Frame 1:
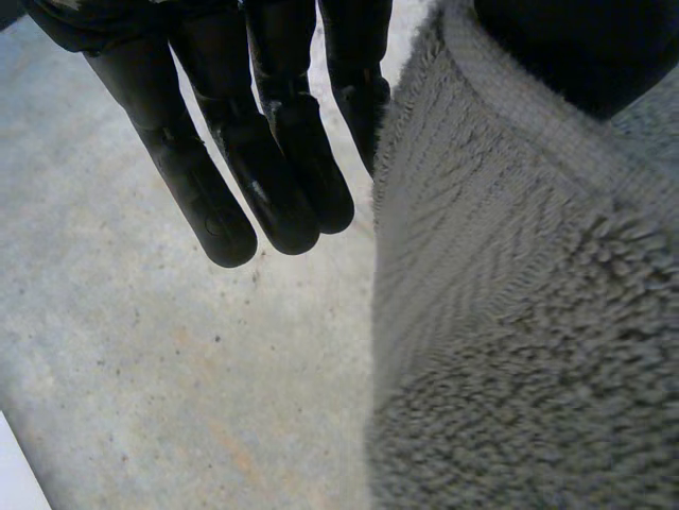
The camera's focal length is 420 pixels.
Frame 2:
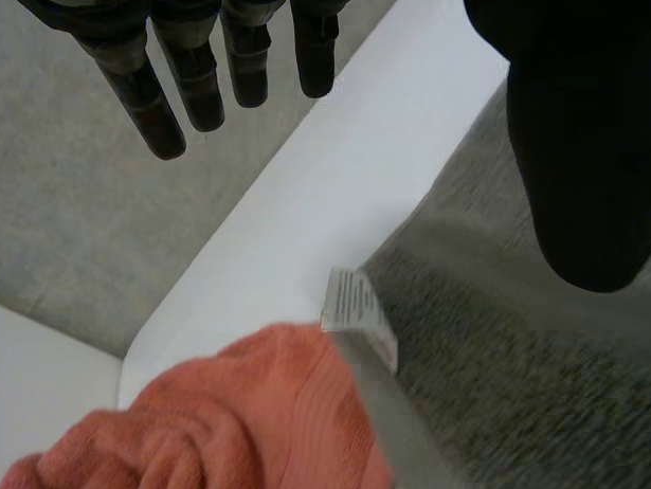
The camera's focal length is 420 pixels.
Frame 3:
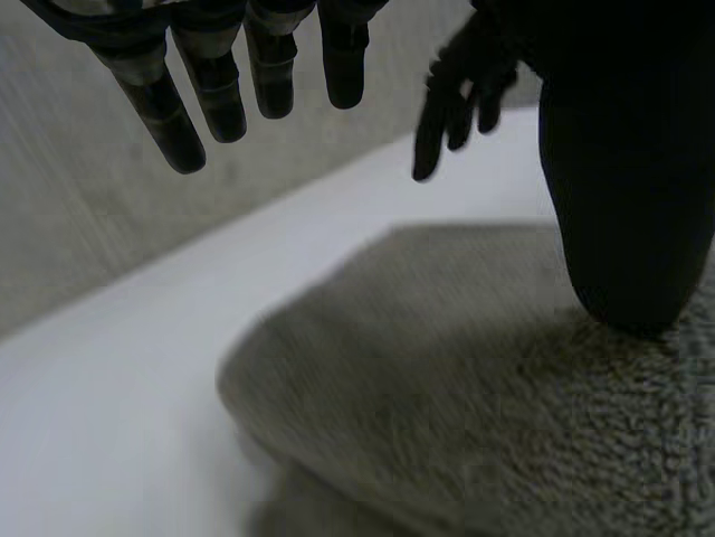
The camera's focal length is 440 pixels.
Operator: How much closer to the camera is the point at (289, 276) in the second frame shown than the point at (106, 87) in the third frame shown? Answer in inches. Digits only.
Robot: 8.6
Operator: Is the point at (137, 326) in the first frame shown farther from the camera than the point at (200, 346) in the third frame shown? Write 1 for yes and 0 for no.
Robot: 1
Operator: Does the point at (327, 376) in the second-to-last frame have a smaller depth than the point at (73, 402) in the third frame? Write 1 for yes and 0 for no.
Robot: 1
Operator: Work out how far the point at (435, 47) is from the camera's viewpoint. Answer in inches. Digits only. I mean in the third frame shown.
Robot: 35.8
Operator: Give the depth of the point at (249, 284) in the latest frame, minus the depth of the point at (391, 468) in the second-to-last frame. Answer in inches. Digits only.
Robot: 10.2
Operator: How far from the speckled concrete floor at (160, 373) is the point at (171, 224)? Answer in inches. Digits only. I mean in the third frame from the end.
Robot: 9.2
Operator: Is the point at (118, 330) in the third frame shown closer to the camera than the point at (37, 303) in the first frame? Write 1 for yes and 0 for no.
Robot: 1
